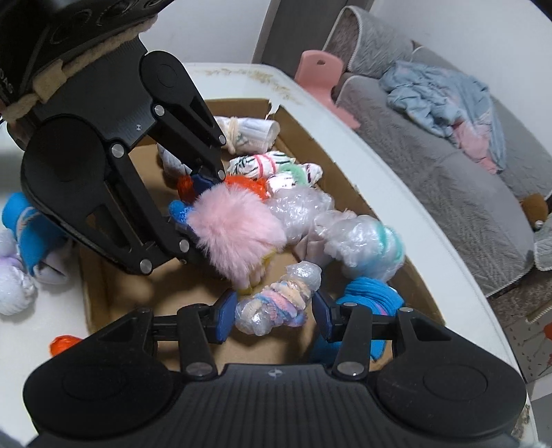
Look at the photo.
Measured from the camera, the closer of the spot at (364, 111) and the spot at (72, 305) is the spot at (72, 305).
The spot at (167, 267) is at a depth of eighteen centimetres.
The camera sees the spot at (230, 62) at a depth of one hundred twenty centimetres.
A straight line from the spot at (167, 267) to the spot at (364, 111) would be one hundred ten centimetres long.
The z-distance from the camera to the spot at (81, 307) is fourteen centimetres.
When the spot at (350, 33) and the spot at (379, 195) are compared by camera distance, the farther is the spot at (350, 33).
